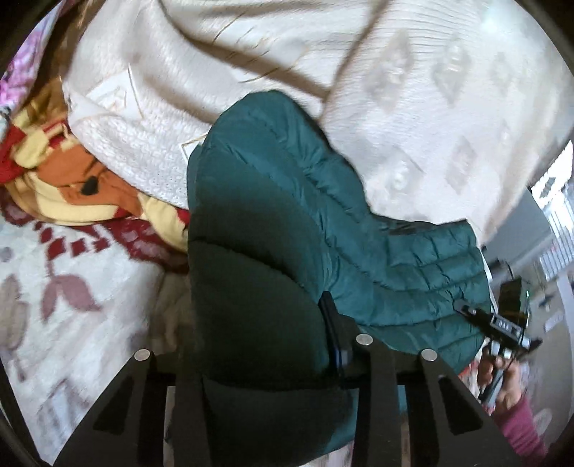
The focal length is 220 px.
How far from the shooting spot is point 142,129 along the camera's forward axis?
19.7 cm

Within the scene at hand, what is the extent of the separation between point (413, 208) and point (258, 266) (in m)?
0.430

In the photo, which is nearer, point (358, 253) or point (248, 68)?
point (358, 253)

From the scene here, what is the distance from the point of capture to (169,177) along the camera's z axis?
216mm

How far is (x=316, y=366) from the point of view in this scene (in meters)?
0.072

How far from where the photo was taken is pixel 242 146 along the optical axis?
0.363 feet

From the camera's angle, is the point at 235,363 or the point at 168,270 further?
the point at 168,270

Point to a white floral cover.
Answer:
(54, 287)

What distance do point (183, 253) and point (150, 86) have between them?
0.768 feet

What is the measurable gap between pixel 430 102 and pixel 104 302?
22.64 inches

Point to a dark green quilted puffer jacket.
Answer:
[287, 216]

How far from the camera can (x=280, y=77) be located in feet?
0.874

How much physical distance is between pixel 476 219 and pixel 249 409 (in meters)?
0.682

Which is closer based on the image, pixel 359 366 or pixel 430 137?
pixel 359 366

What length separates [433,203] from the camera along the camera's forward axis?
1.351 feet

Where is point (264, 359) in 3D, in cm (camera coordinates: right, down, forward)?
(-0.8, 4.1, 6.8)

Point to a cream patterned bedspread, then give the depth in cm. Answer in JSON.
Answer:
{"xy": [395, 90], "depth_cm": 25.2}

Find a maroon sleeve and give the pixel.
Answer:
(522, 423)

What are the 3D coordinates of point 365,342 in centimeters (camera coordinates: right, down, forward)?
(3.0, 3.9, 7.5)

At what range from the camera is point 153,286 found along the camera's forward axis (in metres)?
0.177

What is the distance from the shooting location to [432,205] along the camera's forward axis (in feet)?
1.355
